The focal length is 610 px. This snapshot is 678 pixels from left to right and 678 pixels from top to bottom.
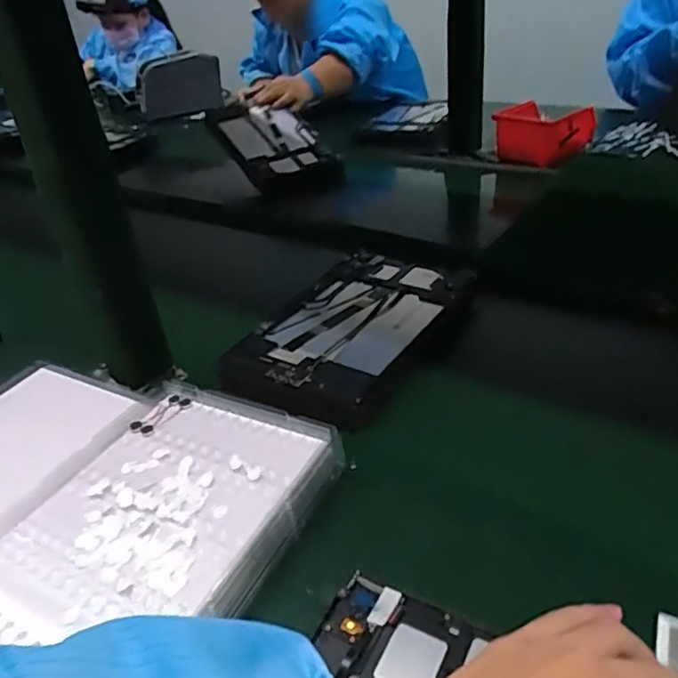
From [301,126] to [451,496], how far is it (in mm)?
857

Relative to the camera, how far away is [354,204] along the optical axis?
49.81 inches

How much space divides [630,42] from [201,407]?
1201mm

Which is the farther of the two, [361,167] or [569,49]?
[569,49]

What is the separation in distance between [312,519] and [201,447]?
0.097m

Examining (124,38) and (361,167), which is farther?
(124,38)

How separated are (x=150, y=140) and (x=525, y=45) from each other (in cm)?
92.6

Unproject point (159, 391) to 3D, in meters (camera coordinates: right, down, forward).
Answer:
(-0.146, 0.042, 0.492)

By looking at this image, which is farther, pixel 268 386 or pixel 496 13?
pixel 496 13

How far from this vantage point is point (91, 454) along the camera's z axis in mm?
438

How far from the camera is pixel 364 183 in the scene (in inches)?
46.82

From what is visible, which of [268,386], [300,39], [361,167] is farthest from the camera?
[300,39]

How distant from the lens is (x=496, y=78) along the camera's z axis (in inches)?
60.11

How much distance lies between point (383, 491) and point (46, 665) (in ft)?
0.767

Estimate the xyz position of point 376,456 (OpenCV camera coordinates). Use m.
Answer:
(0.028, 0.086, 0.444)

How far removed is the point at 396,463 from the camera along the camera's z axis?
44.0 cm

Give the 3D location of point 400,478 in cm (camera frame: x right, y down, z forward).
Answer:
(4.4, 9.9, 43.0)

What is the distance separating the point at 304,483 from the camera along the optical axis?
1.284ft

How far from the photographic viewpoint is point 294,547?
0.373 meters

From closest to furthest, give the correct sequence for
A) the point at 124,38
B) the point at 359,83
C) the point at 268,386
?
the point at 268,386, the point at 359,83, the point at 124,38

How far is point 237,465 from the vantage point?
15.99 inches

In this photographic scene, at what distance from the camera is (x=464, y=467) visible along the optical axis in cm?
43.7

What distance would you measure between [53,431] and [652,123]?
3.521 ft
